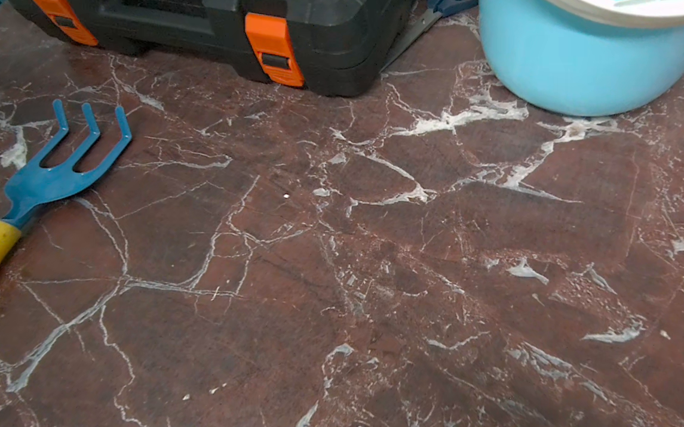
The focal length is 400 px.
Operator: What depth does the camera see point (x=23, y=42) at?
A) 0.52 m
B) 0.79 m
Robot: A
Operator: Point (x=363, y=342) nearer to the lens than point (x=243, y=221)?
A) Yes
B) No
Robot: A
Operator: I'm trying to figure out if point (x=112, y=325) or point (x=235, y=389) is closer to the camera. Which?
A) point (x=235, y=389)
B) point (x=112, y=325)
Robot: A
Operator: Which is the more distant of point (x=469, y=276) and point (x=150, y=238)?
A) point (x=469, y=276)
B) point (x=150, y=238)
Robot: B
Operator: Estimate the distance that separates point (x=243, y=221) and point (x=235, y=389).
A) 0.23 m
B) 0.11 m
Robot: B
